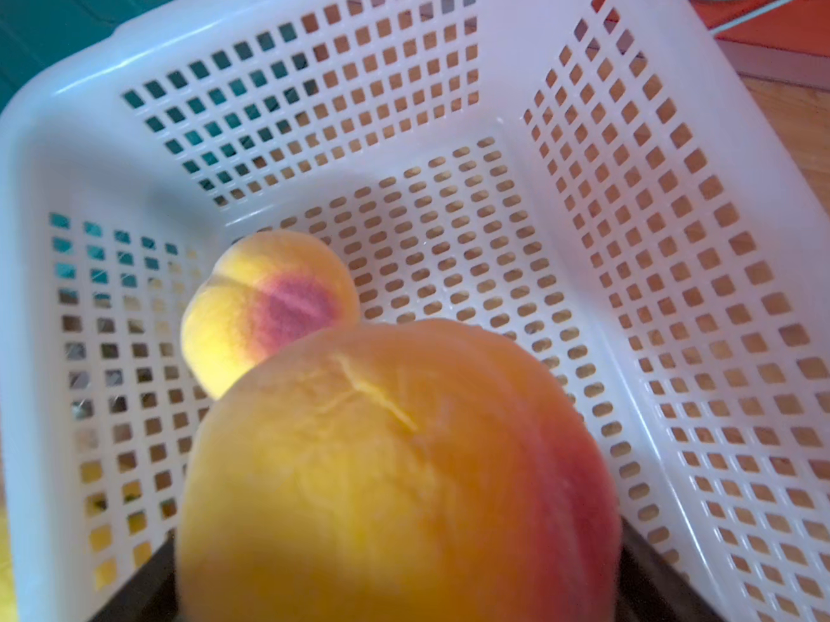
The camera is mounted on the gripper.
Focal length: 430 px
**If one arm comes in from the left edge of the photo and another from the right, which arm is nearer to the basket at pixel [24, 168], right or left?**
left

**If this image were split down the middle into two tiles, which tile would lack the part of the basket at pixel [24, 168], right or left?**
right

